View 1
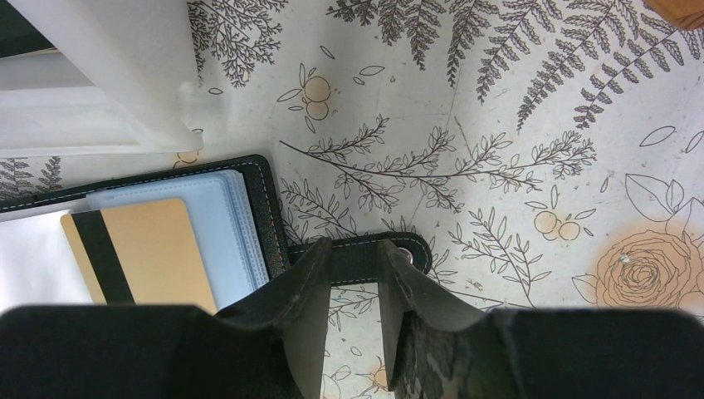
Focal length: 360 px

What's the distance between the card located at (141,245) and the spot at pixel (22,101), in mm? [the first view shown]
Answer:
64mm
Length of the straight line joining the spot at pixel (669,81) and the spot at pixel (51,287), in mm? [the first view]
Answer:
261mm
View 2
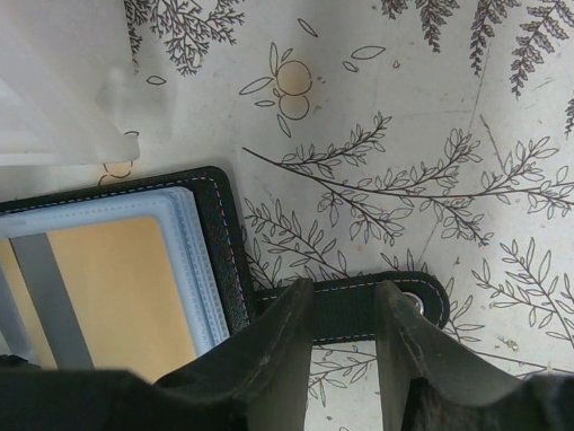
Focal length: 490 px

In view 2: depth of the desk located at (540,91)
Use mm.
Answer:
127mm
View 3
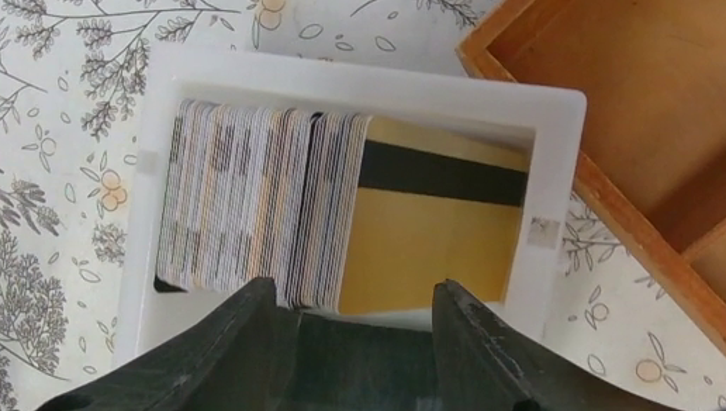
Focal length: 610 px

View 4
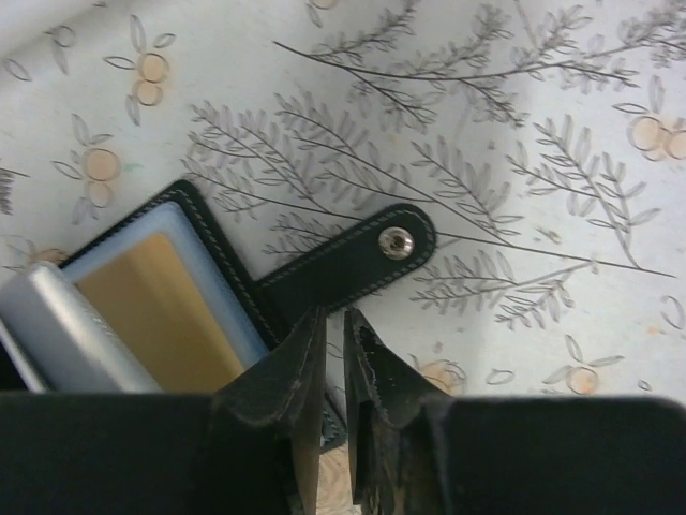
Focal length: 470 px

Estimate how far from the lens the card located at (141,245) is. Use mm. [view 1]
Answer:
146mm
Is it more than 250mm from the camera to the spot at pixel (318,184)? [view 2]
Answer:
No
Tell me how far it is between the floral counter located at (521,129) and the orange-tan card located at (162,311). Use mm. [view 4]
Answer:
127mm
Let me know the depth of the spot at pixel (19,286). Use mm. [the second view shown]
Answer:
159mm
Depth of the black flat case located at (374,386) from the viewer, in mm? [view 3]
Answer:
233mm
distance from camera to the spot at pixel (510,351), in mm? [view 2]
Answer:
145mm
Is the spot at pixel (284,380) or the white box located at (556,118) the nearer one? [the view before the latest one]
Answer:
The white box located at (556,118)
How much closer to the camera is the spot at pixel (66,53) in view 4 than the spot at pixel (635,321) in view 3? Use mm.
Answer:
68mm
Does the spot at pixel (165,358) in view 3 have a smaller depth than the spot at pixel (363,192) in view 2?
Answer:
Yes
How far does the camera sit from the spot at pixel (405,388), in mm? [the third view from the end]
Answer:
77mm
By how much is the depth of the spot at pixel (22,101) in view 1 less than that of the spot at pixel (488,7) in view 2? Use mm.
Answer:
22mm
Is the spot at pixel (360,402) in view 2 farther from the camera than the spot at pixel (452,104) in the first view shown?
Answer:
Yes
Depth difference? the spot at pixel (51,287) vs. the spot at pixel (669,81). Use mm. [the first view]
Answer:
30mm
